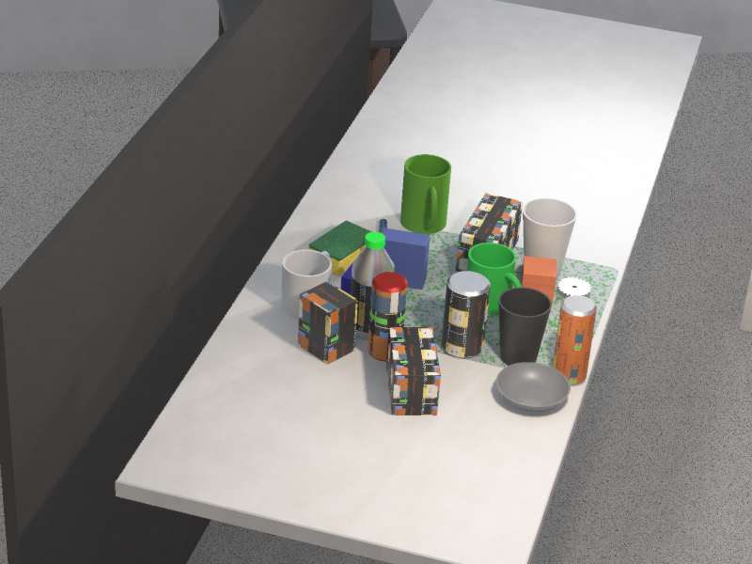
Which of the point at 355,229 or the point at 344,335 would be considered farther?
the point at 355,229

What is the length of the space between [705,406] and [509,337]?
1.347 meters

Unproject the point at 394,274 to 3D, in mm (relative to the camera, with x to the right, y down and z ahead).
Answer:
(28, -12, 2700)

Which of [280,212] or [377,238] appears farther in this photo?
[280,212]

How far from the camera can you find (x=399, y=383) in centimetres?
259.8

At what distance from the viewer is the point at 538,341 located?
8.928 ft

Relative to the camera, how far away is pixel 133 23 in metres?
5.046

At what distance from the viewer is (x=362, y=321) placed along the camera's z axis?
2765mm

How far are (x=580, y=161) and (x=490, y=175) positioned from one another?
182 millimetres

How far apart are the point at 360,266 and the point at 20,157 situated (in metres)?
2.172

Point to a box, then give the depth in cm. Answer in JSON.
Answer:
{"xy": [408, 255], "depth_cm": 287.8}

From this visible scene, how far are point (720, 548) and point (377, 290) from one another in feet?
4.021

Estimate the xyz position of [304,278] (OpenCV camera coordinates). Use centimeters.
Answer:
(-11.1, -0.5, 277.7)

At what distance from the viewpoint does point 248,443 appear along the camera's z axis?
8.391ft

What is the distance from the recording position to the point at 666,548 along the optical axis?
139.58 inches

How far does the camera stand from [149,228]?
9.345 feet

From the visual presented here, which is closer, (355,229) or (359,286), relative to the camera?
(359,286)

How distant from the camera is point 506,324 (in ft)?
8.869
